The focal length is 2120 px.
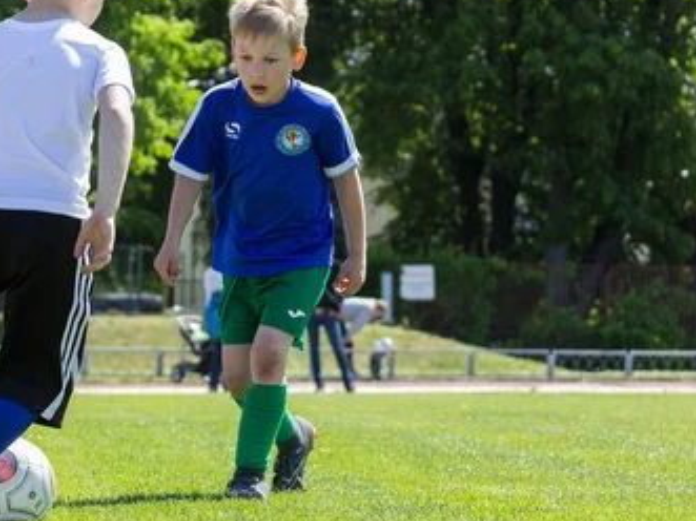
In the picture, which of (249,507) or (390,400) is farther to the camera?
(390,400)

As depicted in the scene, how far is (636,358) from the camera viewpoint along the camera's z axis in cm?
3936

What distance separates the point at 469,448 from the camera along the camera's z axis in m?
11.6

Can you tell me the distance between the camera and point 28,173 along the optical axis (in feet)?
21.3

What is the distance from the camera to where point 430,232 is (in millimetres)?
51260

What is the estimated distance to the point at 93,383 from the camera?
106ft

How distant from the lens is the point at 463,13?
45.2m

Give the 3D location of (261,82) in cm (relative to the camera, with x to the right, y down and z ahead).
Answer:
(-33, -68, 808)

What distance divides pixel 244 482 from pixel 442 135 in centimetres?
4124

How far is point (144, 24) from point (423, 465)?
108ft

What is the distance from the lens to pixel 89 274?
6.65 metres

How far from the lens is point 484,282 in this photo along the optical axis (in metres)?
45.6

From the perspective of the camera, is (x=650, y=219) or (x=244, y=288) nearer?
(x=244, y=288)

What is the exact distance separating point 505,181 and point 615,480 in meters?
40.1

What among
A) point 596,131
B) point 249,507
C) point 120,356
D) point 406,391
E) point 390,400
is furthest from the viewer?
point 596,131

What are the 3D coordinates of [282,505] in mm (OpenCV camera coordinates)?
(-233, 876, 7585)

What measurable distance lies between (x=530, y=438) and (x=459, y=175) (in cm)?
3695

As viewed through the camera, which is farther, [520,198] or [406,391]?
[520,198]

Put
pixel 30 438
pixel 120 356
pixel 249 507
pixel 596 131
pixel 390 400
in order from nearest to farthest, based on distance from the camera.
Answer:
pixel 249 507, pixel 30 438, pixel 390 400, pixel 120 356, pixel 596 131

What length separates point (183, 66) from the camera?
150 ft

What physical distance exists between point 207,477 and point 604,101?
117ft

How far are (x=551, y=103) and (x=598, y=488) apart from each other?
123ft

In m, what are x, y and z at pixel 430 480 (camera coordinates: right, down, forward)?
(0.35, 0.93, 8.97)
